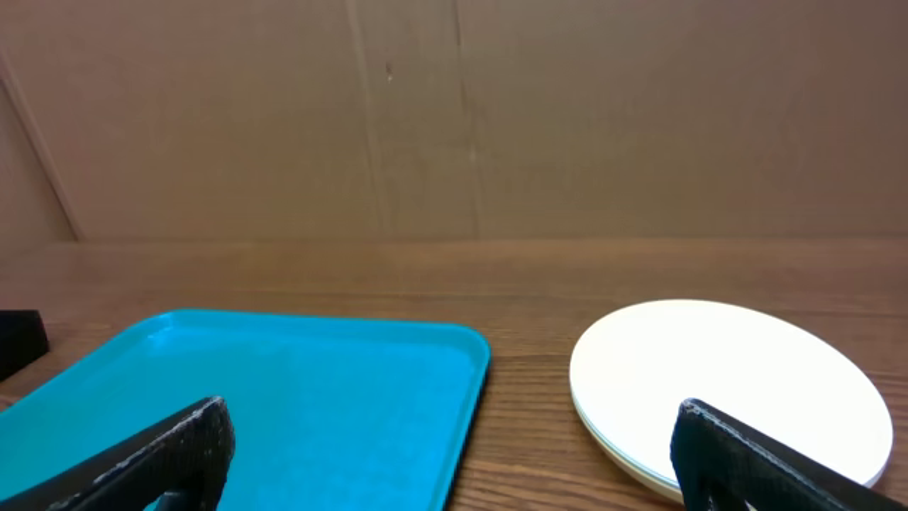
Input: At what distance from the camera does the turquoise tray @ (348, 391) appear? Roughly is fine.
Output: Estimated at 39 cm.
Input: left or right for the turquoise tray
Output: From what I can see, left.
